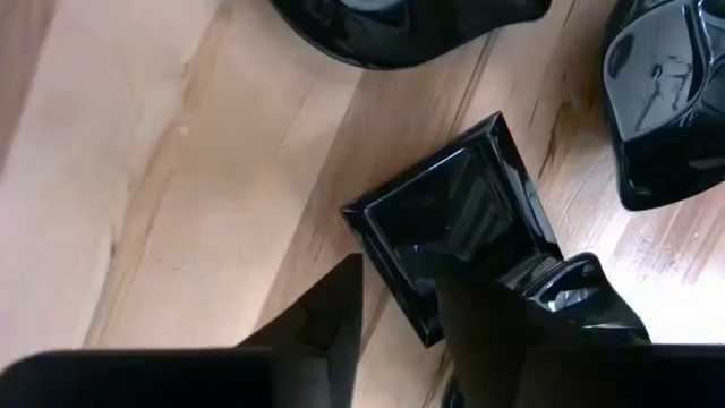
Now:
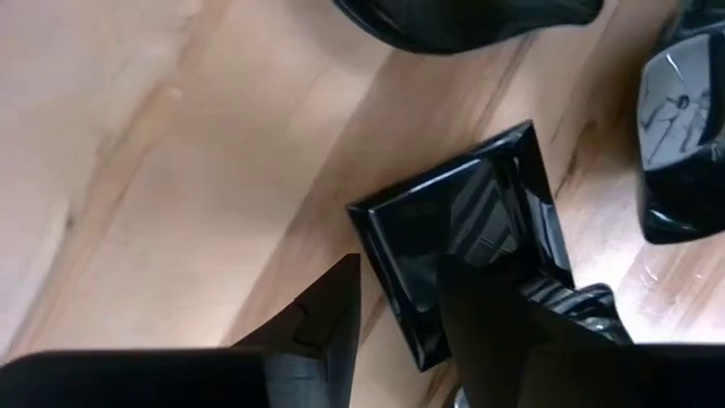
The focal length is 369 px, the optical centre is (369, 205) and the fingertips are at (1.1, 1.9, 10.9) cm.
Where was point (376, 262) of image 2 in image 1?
[376, 257]
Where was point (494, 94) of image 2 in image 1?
[467, 89]
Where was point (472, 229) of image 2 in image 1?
[463, 215]
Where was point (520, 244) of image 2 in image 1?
[509, 224]
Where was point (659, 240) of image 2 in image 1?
[641, 207]
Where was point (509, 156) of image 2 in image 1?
[487, 145]
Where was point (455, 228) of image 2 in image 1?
[448, 215]
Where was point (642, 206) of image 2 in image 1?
[620, 177]
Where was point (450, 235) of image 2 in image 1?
[444, 222]
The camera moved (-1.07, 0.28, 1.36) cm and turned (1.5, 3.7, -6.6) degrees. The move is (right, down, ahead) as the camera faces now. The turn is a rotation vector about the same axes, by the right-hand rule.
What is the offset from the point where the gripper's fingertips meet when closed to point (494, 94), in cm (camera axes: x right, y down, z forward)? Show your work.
In image 1: (467, 89)
Lens distortion: small
With the camera's turn undone = (467, 89) rotated by (-1.5, -3.7, 6.6) degrees = (453, 112)
Parallax in x = 453 - 494 = -41 px
Pixels from centre = 453 - 369 = 84 px
Depth = (focal length * move right - pixels from centre * move ahead) / parallax = (369 * (-1.07) - 84 * 1.36) / (-41) = (-394.83 - 114.24) / (-41) = -509.07 / (-41) = 12.4 cm
Right of the camera = (x - centre x) * depth / focal length = (494 - 369) * 12.4 / 369 = 4.2 cm
Down from the camera = (y - centre y) * depth / focal length = (94 - 205) * 12.4 / 369 = -3.7 cm
Offset = (right, down, depth) - fingertips = (4.2, -3.7, 12.4) - (1.1, 1.9, 10.9) = (3.1, -5.6, 1.5) cm
Would closing now pinch that exact spot? no
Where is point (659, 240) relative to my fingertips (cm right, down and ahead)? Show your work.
In image 1: (641, 207)
Lens distortion: small
With the camera's turn undone = (641, 207) rotated by (-1.5, -3.7, 6.6) degrees = (604, 245)
Parallax in x = 604 - 659 = -55 px
Pixels from centre = 604 - 369 = 235 px
Depth = (focal length * move right - pixels from centre * move ahead) / parallax = (369 * (-1.07) - 235 * 1.36) / (-55) = (-394.83 - 319.6) / (-55) = -714.43 / (-55) = 13.0 cm
Right of the camera ≈ 10.4 cm
Down from the camera ≈ 1.3 cm
Offset = (right, down, depth) - fingertips = (10.4, 1.3, 13.0) - (1.1, 1.9, 10.9) = (9.3, -0.6, 2.1) cm
Would closing now pinch that exact spot? no
